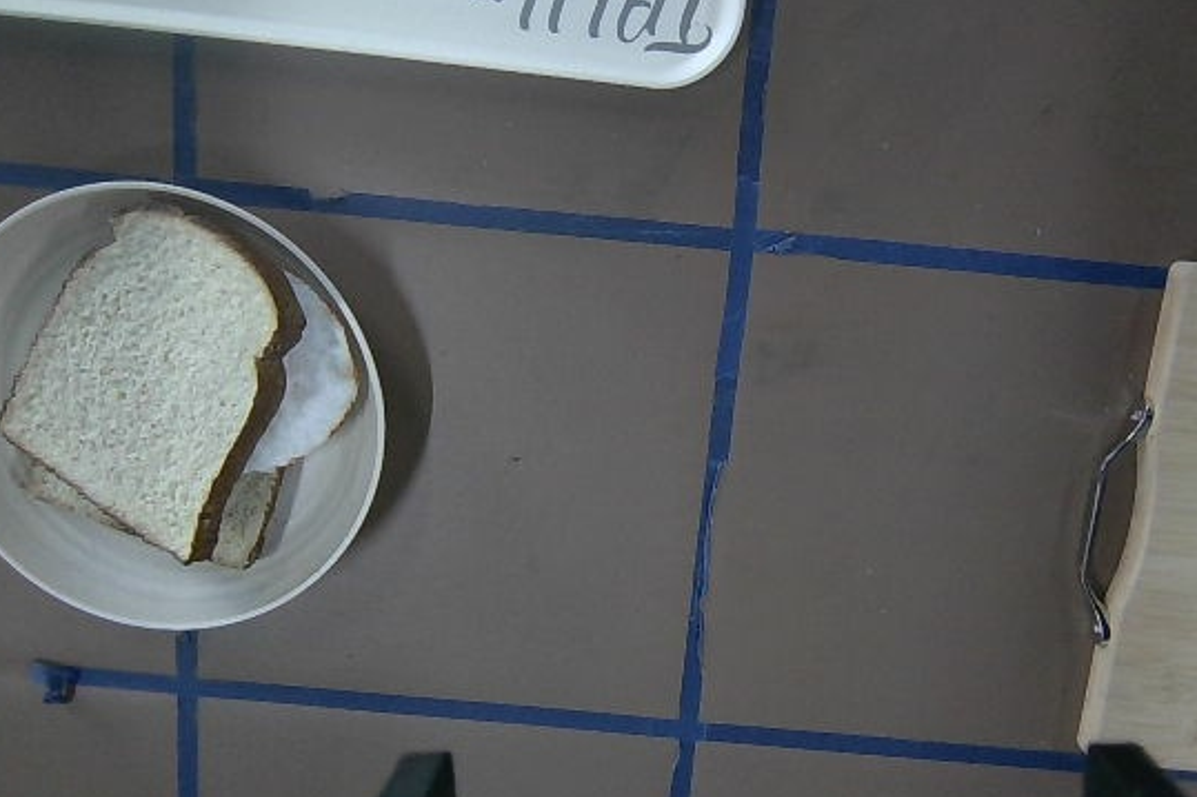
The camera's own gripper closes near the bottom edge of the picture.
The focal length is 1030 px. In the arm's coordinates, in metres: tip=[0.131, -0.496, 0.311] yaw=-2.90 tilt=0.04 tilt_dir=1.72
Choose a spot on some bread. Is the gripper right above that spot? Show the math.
Bread: at (145, 398)
Spot straight below the gripper: (716, 423)
Error right in the image ≈ -0.236 m
Error up in the image ≈ 0.023 m
Image right, in the arm's axes = (cos(yaw), sin(yaw)) = (cos(-2.90), sin(-2.90)) = (-0.971, -0.239)
Image up, in the arm's axes = (-sin(yaw), cos(yaw)) = (0.239, -0.971)
Move = error right · image right + error up · image up = -0.236 · (-0.971, -0.239) + 0.023 · (0.239, -0.971) = (0.235, 0.034) m
New position = tip + move = (0.131, -0.496) + (0.235, 0.034) = (0.366, -0.462) m
Length of the move = √(0.235² + 0.034²) = 0.237 m
Lined up (within 0.02 m)? 0.237 ≥ 0.02, so no
